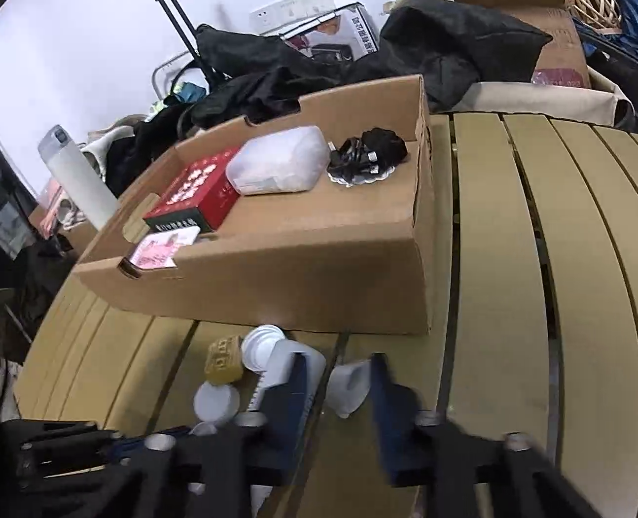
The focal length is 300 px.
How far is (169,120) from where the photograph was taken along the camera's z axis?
0.634m

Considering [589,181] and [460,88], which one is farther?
[460,88]

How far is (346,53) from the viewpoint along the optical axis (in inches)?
25.18

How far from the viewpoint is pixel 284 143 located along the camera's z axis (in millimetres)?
260

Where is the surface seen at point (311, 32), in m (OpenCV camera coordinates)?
(-0.030, -0.580, 0.616)

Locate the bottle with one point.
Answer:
(290, 358)

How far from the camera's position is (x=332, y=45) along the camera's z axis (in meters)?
0.631

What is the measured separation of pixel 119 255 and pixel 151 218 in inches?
2.13

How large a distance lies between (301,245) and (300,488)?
0.372 ft

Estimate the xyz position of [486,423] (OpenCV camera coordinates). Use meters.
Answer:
(0.074, 0.072, 0.105)

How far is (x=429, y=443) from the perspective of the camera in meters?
0.062

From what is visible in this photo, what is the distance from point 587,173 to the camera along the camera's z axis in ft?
0.568

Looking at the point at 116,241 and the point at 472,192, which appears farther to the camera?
the point at 116,241

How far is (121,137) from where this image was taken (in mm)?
625

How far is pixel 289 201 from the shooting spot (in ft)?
0.875

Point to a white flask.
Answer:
(80, 181)

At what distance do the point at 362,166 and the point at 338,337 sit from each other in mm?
142

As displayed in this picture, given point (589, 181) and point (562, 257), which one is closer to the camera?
point (562, 257)

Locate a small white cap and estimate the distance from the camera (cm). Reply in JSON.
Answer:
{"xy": [351, 385], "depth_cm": 12.4}

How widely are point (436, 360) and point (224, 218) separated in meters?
0.234
